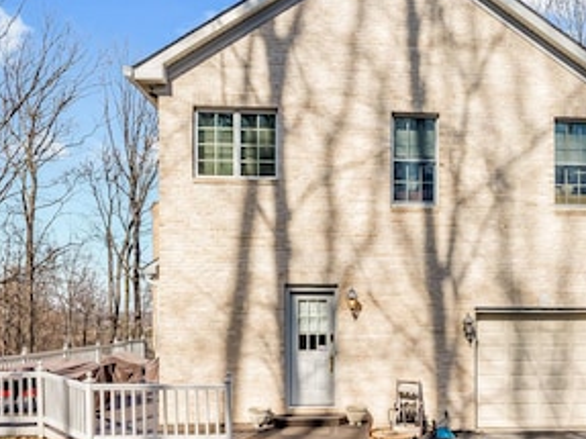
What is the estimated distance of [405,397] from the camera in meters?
10.3

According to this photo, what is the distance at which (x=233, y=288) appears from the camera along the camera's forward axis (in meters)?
11.1

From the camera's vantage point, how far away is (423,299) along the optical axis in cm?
1067

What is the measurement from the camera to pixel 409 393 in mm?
10242

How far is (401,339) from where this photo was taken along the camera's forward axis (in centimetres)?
1057

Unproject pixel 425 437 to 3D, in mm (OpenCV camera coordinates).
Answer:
(2327, 3835, 9814)

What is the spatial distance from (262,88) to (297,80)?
66cm

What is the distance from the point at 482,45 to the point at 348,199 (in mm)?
3889

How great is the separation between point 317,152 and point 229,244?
2346mm

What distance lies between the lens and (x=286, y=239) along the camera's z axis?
11.1 meters

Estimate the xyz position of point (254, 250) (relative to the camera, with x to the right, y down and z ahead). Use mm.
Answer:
(-655, 595, 11166)

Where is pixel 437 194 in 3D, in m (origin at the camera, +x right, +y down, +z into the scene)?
(2.75, -0.46, 11.02)

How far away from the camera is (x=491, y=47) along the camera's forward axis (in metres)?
11.3

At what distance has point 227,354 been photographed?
10.9 meters

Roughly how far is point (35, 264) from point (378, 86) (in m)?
22.7

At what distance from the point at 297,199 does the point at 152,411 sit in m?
4.58

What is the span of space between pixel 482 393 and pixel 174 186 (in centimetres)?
682

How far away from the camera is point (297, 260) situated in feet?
36.3
